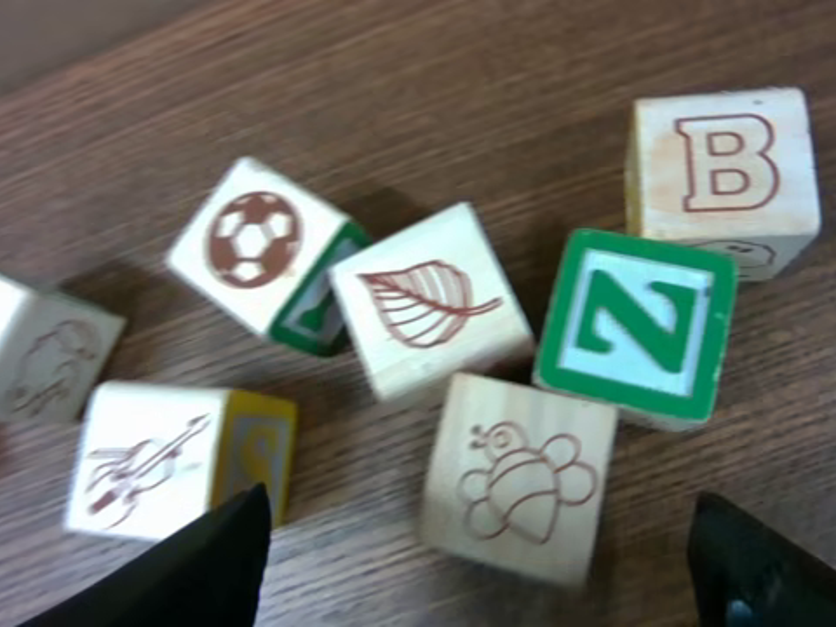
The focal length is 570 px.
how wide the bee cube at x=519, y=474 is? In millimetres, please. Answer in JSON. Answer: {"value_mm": 31}
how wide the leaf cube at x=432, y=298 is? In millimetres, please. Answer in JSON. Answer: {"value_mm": 32}
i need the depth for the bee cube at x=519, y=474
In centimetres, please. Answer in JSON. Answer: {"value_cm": 9.8}
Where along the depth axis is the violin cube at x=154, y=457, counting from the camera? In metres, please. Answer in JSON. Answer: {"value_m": 0.114}
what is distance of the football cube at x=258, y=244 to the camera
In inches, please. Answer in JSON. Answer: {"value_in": 4.9}
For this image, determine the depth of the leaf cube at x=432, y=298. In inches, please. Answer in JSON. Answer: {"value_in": 4.4}
